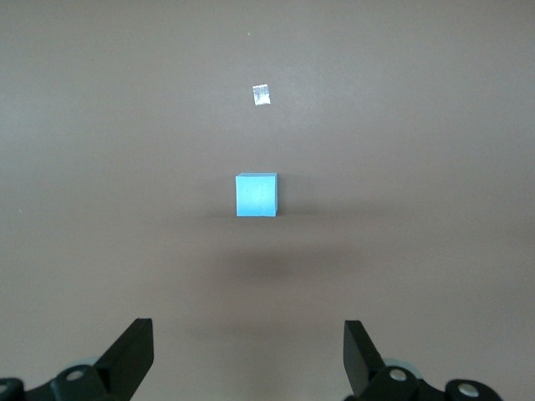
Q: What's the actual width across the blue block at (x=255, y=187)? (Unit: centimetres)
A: I'd estimate 6.1 cm.
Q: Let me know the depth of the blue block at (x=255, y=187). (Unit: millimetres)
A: It's about 479 mm away.
